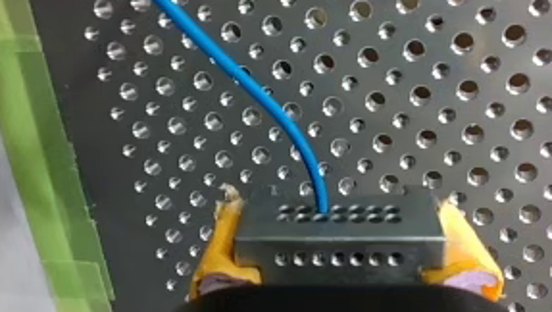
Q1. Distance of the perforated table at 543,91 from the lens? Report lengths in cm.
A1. about 23.0 centimetres

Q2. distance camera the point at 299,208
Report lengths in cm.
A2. about 12.3 centimetres

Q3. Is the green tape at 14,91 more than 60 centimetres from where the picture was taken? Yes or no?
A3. no

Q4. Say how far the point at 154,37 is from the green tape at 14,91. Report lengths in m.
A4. about 0.088 metres

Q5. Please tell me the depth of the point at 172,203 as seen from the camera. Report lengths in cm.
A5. about 30.8 centimetres

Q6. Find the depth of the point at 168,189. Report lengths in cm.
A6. about 30.6 centimetres

